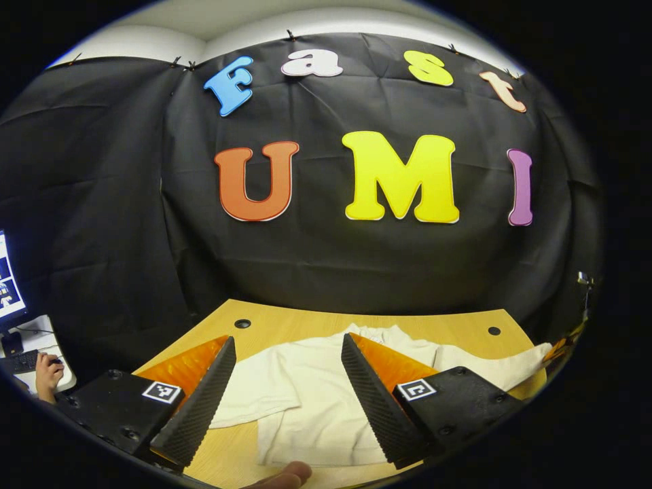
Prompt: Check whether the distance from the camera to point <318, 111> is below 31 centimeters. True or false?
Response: False

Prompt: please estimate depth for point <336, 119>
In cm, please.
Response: 55.8 centimeters

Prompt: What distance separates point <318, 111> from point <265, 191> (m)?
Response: 0.345 meters

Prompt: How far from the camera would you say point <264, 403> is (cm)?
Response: 30.0 centimeters

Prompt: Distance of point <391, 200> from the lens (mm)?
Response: 572 millimeters

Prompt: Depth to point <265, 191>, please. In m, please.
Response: 0.646 meters

